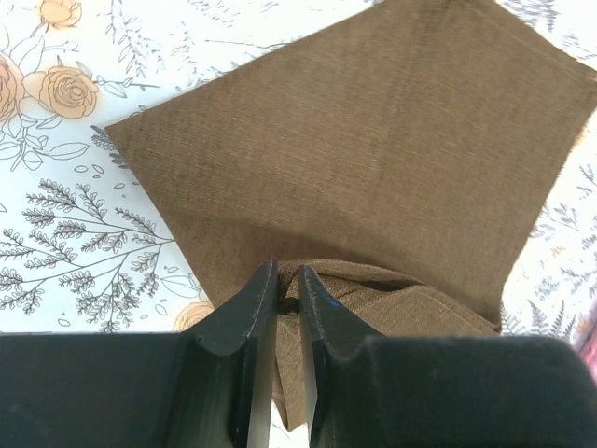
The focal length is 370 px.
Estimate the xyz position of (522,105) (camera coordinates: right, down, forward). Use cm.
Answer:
(17.1, -9.0, 26.8)

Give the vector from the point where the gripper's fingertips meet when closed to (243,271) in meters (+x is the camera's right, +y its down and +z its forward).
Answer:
(-0.029, 0.010, 0.085)

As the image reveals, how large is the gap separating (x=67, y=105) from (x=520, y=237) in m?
0.336

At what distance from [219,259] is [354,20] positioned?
167 mm

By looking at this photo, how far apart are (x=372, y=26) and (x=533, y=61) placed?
0.131 meters

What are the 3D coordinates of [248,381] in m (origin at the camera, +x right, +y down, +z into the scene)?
(-0.007, 0.026, 0.062)

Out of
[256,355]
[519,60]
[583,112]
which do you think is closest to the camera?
[256,355]

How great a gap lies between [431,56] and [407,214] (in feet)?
0.348

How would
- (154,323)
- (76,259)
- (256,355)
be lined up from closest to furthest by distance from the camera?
(256,355), (76,259), (154,323)

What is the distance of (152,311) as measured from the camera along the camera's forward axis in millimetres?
233

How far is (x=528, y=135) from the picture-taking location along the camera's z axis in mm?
276

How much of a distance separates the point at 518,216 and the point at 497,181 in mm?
39

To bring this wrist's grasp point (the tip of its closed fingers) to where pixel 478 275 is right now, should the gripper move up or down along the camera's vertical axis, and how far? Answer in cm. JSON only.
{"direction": "down", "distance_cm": 2.2}

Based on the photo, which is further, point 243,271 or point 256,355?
point 243,271

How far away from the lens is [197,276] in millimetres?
232

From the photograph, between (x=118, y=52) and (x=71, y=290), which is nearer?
(x=118, y=52)

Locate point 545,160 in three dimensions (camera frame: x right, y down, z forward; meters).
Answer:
(0.201, -0.053, 0.286)

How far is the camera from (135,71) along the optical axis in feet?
0.647

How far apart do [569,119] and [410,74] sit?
14.9 centimetres

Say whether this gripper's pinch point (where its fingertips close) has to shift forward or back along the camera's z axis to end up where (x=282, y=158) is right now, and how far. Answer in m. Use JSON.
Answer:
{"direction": "forward", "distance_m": 0.080}

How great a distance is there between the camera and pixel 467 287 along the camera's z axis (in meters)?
0.298

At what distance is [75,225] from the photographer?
0.208m

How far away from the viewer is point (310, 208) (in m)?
0.237

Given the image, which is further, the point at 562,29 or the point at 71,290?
the point at 562,29

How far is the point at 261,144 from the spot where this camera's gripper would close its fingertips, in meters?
0.102

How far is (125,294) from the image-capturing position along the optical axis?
0.226 meters

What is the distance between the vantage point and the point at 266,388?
0.334ft
